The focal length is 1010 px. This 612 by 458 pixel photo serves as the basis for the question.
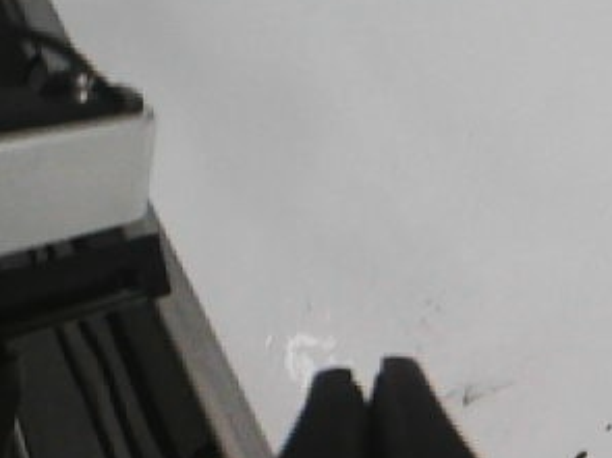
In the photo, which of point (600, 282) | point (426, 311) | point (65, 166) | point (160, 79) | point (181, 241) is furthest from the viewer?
point (160, 79)

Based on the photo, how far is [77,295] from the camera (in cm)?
28.1

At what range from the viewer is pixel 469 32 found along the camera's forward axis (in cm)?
50.2

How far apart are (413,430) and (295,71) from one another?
45.6 cm

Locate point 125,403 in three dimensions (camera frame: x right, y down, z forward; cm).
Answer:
(-11.7, 11.3, 68.2)

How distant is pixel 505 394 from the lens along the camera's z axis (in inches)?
15.93

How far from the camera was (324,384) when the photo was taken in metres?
0.11

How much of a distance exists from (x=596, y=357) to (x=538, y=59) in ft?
0.51

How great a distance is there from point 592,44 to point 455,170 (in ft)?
0.29

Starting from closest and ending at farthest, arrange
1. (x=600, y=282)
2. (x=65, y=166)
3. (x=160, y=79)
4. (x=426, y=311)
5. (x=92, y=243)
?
(x=65, y=166), (x=92, y=243), (x=600, y=282), (x=426, y=311), (x=160, y=79)

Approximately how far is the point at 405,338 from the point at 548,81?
14.0 cm

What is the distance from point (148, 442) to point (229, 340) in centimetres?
20.6

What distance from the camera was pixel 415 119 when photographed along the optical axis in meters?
0.49

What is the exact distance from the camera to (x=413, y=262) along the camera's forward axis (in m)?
0.45

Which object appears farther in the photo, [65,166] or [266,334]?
[266,334]

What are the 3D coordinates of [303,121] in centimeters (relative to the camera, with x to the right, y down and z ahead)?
(-0.1, -5.5, 52.0)

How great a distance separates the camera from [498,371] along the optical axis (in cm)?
41.0

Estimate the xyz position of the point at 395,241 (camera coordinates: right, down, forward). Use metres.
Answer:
(0.041, 0.006, 0.461)

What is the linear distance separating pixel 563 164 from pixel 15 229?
0.30m

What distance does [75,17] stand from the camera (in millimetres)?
641

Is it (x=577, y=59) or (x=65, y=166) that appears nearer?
(x=65, y=166)

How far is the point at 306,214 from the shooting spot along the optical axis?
1.607 ft

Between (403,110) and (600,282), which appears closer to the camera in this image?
(600,282)
